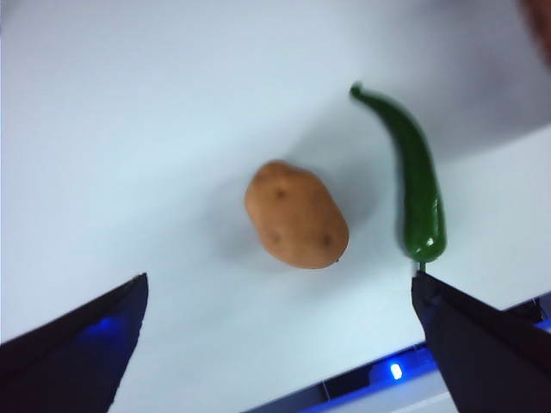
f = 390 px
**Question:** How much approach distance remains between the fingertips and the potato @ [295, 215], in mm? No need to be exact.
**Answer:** roughly 136 millimeters

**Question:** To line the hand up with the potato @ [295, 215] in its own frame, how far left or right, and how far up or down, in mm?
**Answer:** right 10 millimeters; down 28 millimeters

